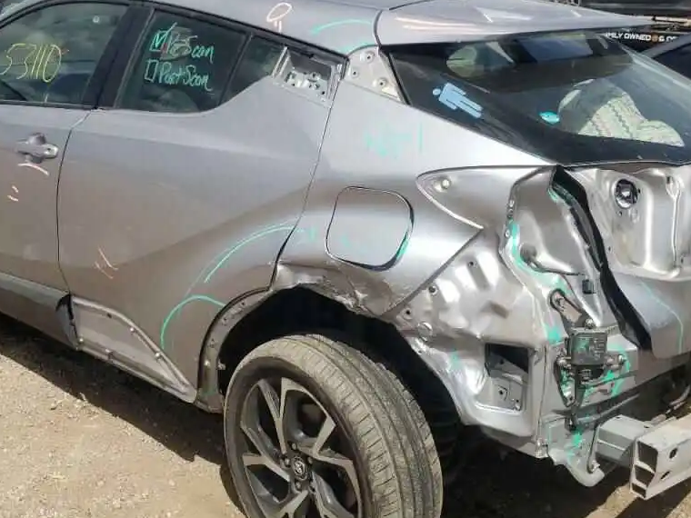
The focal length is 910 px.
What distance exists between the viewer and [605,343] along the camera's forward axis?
7.71 ft

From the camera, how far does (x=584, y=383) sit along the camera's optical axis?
237cm

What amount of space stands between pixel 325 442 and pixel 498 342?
643 millimetres

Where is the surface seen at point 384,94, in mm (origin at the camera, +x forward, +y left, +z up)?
(2619, -109, 472)

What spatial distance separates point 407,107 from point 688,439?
1180 mm

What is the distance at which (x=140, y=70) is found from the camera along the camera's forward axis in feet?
10.6

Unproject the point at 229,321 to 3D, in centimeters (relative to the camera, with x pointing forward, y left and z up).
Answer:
(290, 37, -20)

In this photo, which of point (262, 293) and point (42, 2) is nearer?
point (262, 293)

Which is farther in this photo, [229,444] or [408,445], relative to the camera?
[229,444]

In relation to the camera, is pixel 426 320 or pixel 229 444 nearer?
pixel 426 320

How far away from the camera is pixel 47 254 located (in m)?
3.46

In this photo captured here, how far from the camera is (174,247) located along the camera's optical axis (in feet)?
9.82

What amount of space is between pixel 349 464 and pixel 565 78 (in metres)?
1.39

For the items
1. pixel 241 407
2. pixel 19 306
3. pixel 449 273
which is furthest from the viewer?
pixel 19 306

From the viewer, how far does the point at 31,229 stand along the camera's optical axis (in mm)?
3506

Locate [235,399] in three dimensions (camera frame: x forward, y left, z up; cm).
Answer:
(292, 36, -45)

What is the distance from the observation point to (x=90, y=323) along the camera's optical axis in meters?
3.43

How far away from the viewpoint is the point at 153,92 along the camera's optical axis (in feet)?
10.4

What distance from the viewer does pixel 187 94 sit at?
3069 mm

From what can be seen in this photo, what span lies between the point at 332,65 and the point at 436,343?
0.91 m

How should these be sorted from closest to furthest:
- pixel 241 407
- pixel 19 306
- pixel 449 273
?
pixel 449 273, pixel 241 407, pixel 19 306

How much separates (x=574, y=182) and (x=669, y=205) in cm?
32

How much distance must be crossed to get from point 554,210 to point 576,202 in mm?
73
